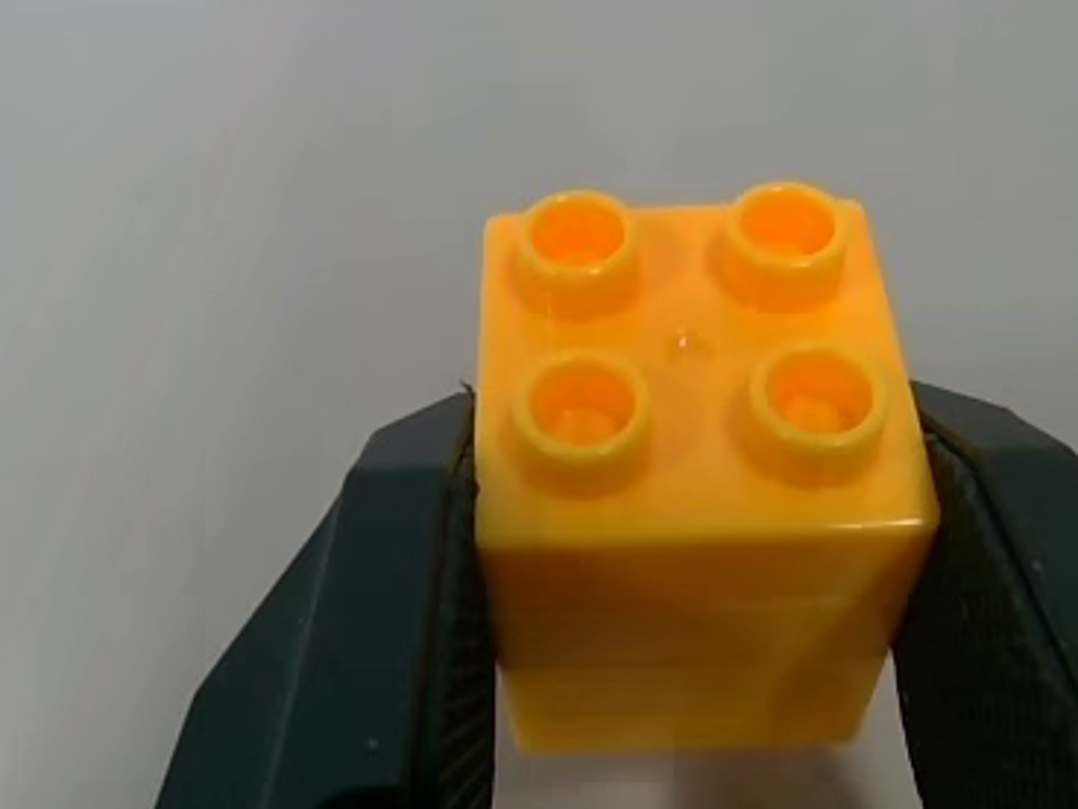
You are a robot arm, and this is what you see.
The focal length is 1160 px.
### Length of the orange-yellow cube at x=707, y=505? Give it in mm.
approx. 46 mm

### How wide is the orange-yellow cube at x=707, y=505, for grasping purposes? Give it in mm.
approx. 31 mm

